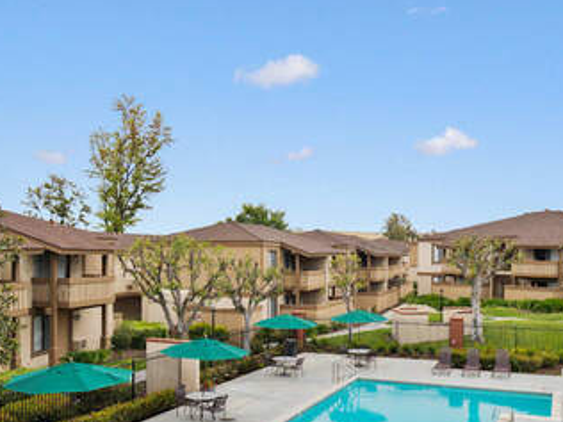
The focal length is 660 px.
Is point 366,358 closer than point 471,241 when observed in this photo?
Yes

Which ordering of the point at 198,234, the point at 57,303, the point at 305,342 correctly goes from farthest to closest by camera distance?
the point at 198,234 > the point at 305,342 > the point at 57,303

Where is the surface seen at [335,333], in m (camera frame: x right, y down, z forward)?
(3.46, 7.92, 41.63)

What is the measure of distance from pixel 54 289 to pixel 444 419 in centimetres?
1776

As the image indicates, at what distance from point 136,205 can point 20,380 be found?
40020 millimetres

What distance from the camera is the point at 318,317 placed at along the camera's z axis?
4531 centimetres

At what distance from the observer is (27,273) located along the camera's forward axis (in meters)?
29.0

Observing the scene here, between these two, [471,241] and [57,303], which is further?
[471,241]

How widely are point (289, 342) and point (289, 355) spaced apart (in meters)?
0.65

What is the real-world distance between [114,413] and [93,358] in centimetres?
1004

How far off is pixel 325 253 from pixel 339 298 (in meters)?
5.11

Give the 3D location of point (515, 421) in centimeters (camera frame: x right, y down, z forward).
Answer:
(759, 684, 2102)

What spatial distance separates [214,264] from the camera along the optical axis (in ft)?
114

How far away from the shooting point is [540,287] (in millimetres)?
53799

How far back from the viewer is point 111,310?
34.9m

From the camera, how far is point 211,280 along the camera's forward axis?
2829cm

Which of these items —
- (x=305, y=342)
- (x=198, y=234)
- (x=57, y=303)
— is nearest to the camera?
(x=57, y=303)

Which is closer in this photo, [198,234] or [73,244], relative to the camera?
[73,244]

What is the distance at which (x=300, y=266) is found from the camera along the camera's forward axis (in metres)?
46.9

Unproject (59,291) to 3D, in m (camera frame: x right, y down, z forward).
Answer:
(-10.14, 3.70, 29.62)

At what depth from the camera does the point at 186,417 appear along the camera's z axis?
21.3 m

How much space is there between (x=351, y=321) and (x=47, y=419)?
16469 millimetres

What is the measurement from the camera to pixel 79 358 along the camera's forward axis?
2866 cm
